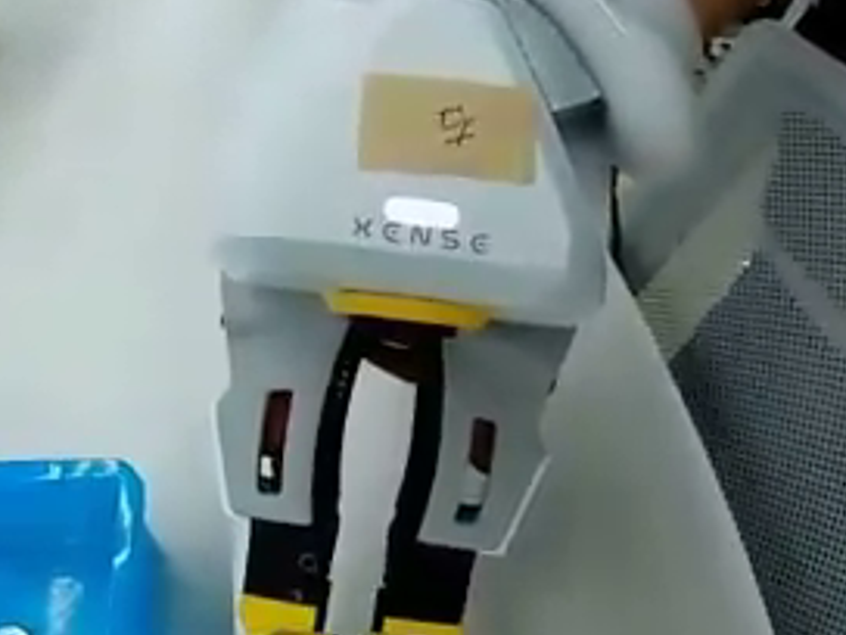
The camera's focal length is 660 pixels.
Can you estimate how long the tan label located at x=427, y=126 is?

2.5 centimetres

